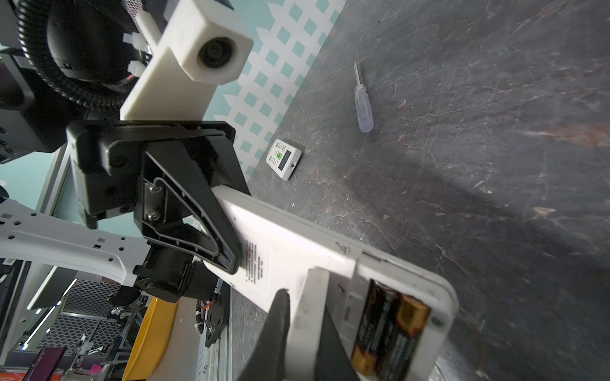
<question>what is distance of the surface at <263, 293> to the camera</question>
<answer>11.7 cm.</answer>
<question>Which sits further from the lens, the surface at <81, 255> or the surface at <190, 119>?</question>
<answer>The surface at <81, 255>.</answer>
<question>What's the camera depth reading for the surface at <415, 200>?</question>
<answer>16.3 cm.</answer>
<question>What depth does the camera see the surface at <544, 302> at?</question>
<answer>9.4 cm.</answer>
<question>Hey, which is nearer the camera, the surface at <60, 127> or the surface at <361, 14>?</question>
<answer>The surface at <60, 127>.</answer>
